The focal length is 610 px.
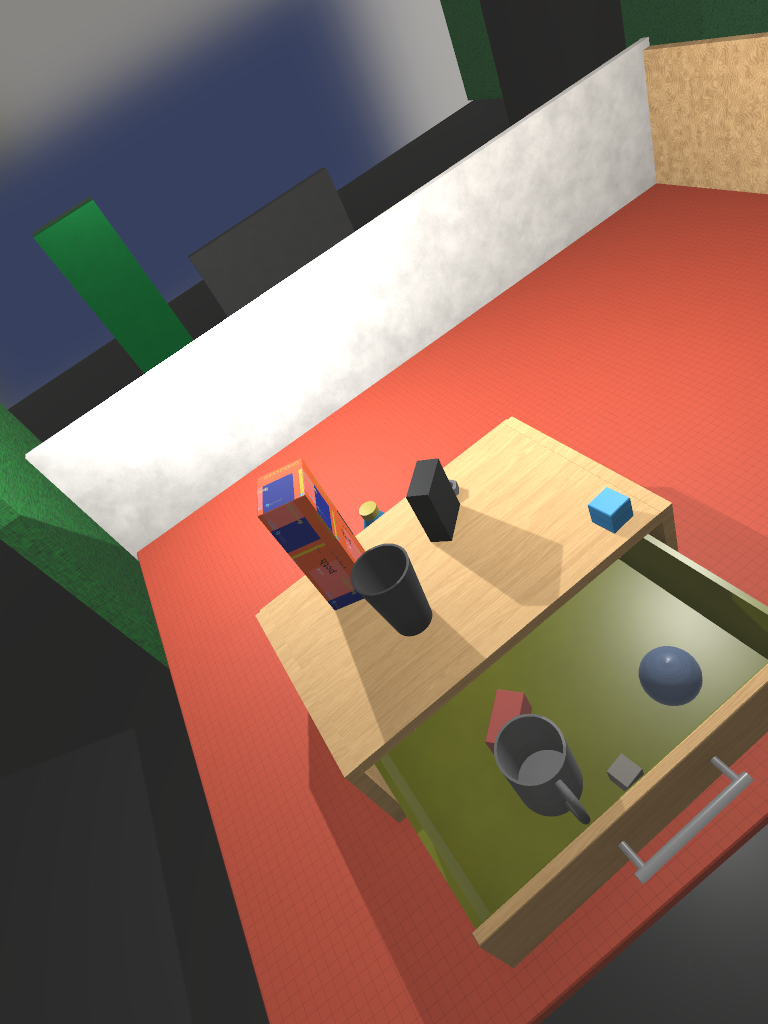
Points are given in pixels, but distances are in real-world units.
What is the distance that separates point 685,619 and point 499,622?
9.91 inches

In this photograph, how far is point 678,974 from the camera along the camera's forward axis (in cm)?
102.7

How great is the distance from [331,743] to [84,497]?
886 mm

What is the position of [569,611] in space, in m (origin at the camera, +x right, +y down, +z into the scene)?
(0.257, 0.138, 0.845)

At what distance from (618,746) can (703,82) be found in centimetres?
140.9

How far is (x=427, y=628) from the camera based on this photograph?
2.466ft

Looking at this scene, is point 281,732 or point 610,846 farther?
point 281,732

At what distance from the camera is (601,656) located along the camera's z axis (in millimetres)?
784

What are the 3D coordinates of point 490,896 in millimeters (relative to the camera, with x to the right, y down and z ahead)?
(115, 414, 657)

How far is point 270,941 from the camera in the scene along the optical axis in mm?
737

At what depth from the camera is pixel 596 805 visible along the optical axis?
0.674 meters

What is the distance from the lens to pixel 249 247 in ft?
10.957

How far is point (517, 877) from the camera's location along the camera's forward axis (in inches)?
25.93

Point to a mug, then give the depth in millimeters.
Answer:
(536, 760), 727 millimeters

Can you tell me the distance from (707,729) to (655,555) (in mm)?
248

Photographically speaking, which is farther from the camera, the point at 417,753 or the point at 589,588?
the point at 589,588

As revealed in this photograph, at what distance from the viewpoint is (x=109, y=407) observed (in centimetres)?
123.5

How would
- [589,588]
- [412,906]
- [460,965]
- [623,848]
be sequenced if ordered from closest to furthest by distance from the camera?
[623,848], [460,965], [412,906], [589,588]
